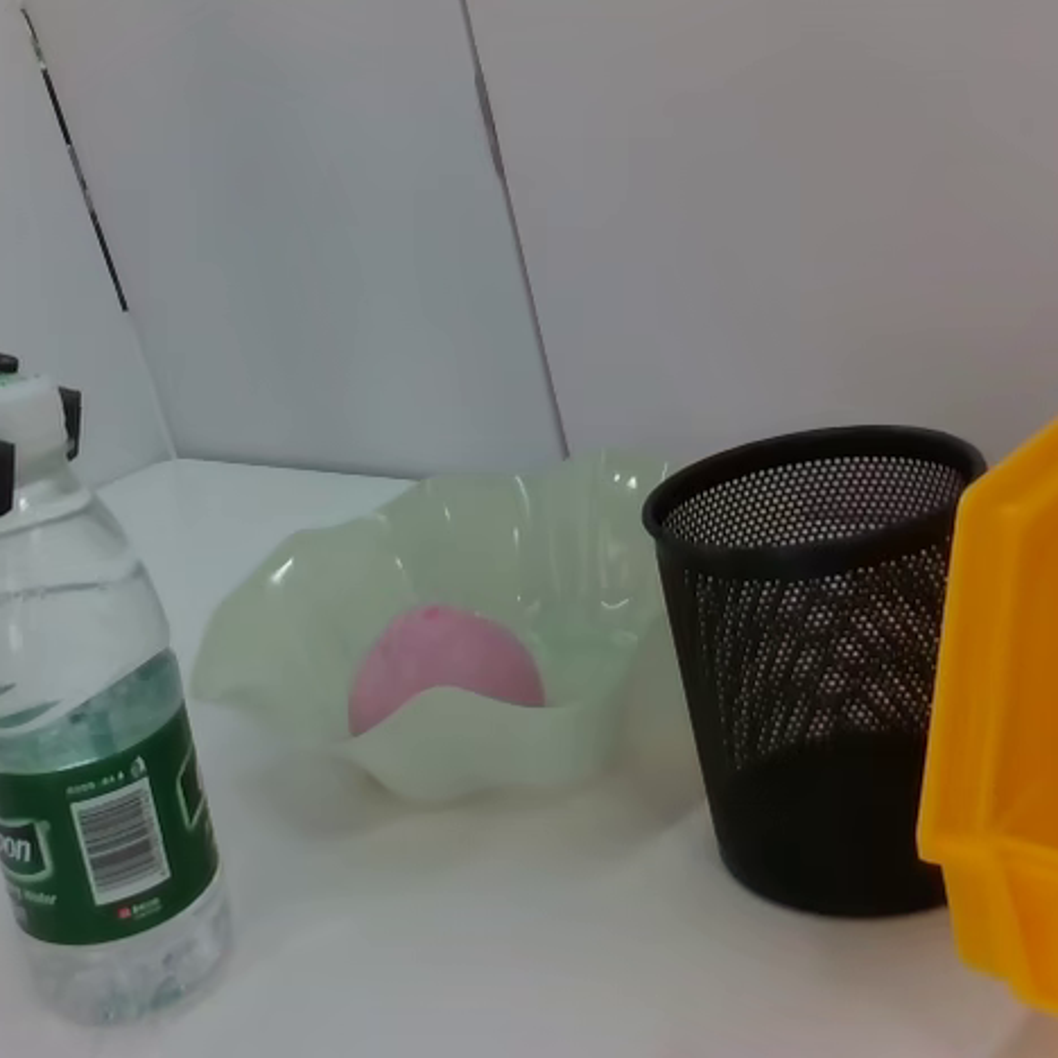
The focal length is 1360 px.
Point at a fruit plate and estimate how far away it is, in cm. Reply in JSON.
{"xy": [543, 554], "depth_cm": 56.3}
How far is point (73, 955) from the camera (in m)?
0.379
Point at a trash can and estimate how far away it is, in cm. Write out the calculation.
Location: (769, 514)
Edges: (775, 900), (820, 430)
Size in pixels = √((820 − 775)² + (900 − 430)²) = 472 px
Physical size ≈ 12.8 cm
Distance from the camera = focal length × physical size ÷ size in pixels = 1360 × 12.8 ÷ 472 = 36.9 cm
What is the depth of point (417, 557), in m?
0.568
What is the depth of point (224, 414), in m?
0.943
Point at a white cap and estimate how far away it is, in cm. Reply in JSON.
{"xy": [16, 412], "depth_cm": 34.4}
